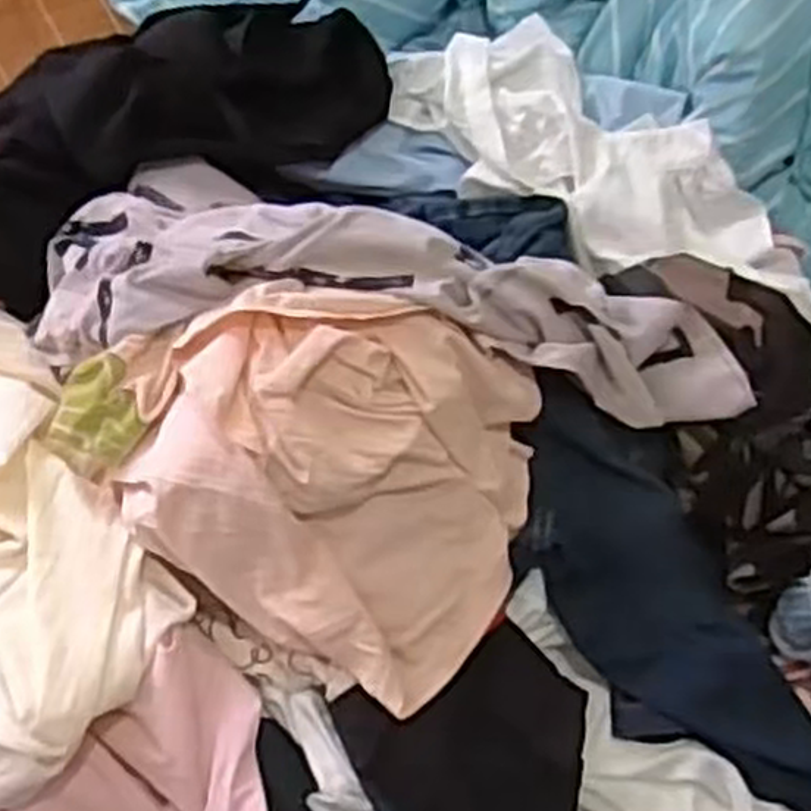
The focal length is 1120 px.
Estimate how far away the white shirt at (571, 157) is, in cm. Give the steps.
Endpoints: (408, 53), (742, 267)
Actual size ~ 32.5 cm
Apparent size = sqrt((742 - 408)**2 + (267 - 53)**2) = 397 px
Distance from the camera = focal length * actual size / apparent size = 1120 * 32.5 / 397 = 91.7 cm
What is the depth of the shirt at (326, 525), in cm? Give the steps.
Endpoints: (332, 290), (332, 696)
Actual size ~ 26.3 cm
Apparent size = 696 - 290 = 406 px
Distance from the camera = focal length * actual size / apparent size = 1120 * 26.3 / 406 = 72.6 cm
